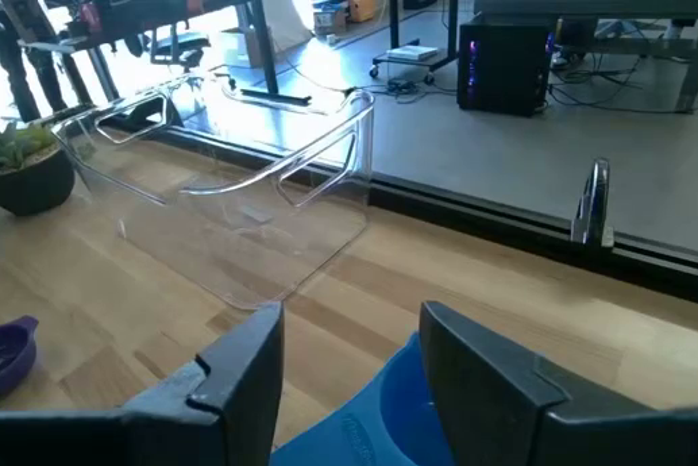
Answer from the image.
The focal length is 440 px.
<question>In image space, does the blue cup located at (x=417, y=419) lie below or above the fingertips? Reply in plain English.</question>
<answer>In the picture, the blue cup located at (x=417, y=419) is below the fingertips.</answer>
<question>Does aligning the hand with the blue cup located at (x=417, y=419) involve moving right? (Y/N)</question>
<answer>Y</answer>
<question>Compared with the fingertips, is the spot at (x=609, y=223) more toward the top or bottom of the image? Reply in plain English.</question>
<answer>The spot at (x=609, y=223) is closer to the top edge than the fingertips.</answer>
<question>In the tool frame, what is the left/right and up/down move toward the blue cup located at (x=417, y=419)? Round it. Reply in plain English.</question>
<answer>Aligning the claw with the blue cup located at (x=417, y=419) in the tool frame takes 4 cm to the right and 11 cm down.</answer>
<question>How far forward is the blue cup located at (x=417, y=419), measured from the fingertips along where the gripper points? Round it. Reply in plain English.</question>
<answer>The approach depth from the fingertips to the blue cup located at (x=417, y=419) is about 8 cm.</answer>
